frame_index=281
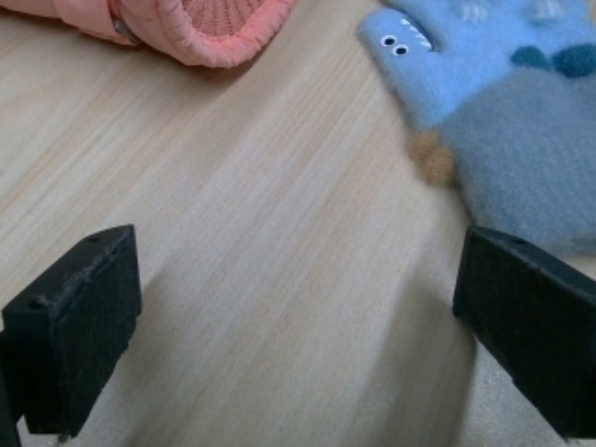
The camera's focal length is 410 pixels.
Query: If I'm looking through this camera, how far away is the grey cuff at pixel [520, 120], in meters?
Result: 0.12 m.
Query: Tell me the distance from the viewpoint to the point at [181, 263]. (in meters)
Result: 0.11 m.
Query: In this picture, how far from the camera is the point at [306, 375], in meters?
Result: 0.10 m.
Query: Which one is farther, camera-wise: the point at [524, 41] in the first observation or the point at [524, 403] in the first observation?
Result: The point at [524, 41] in the first observation.
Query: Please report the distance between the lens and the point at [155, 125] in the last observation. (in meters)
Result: 0.13 m.
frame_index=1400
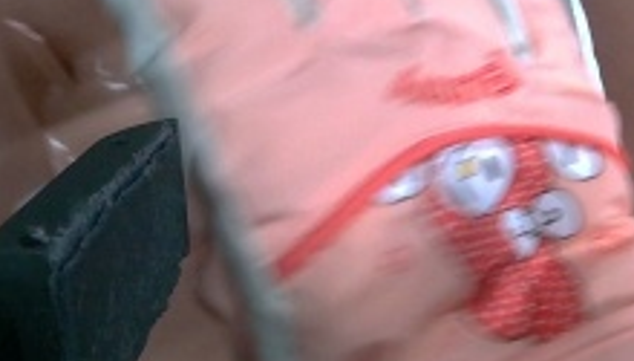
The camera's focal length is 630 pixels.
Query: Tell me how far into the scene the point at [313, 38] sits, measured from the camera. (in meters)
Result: 0.12 m.
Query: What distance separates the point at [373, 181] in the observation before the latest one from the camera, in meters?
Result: 0.12 m.
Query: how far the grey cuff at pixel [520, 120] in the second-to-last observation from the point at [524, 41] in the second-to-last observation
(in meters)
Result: 0.04 m.
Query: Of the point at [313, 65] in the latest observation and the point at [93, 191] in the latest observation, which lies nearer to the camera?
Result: The point at [93, 191] in the latest observation.
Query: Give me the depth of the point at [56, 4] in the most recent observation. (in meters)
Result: 0.19 m.
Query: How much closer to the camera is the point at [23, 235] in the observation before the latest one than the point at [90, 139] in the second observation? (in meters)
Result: 0.11 m.
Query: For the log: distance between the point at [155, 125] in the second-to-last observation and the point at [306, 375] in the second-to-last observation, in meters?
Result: 0.09 m.
